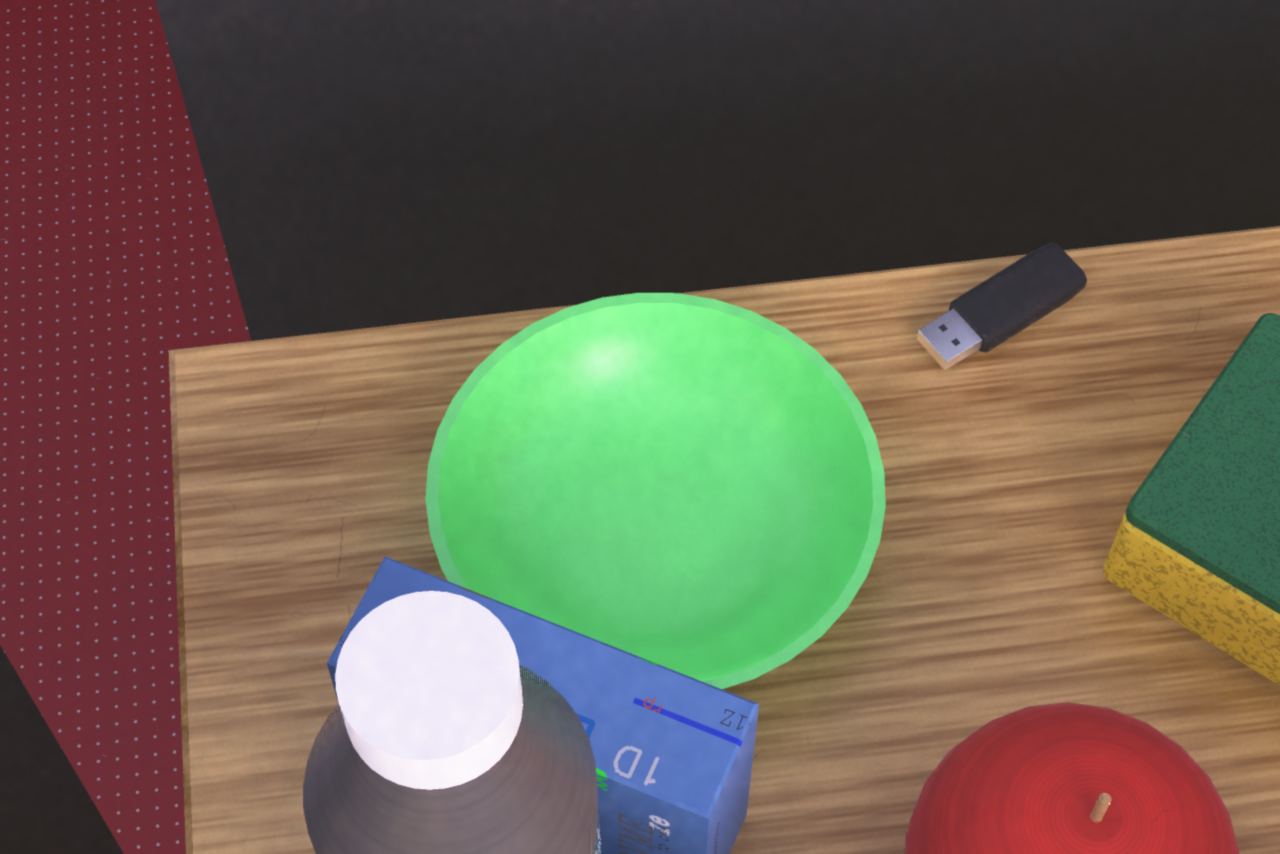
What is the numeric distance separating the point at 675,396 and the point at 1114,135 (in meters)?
0.354

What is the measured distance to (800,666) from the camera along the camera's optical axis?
553 millimetres

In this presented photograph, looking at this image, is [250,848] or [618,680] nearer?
[618,680]

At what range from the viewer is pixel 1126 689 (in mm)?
549

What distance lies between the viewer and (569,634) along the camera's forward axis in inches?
19.00

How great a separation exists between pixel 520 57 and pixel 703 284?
0.170 m

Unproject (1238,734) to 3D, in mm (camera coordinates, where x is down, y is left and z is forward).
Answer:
(73, -143, 544)

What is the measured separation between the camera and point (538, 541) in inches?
22.24

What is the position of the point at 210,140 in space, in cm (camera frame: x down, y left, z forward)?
(-10.1, 15.1, 80.2)

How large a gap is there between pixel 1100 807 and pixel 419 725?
0.158 meters

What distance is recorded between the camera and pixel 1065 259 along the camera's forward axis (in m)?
0.602

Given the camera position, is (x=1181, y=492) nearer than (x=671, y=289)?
Yes

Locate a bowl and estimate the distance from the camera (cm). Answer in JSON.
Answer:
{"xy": [661, 483], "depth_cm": 57.3}

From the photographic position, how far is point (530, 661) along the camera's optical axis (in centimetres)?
47.9

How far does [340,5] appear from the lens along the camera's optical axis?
75.0 centimetres

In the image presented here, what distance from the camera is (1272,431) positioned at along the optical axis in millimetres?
542

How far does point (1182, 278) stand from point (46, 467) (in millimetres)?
1101

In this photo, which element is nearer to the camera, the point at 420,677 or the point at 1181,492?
the point at 420,677
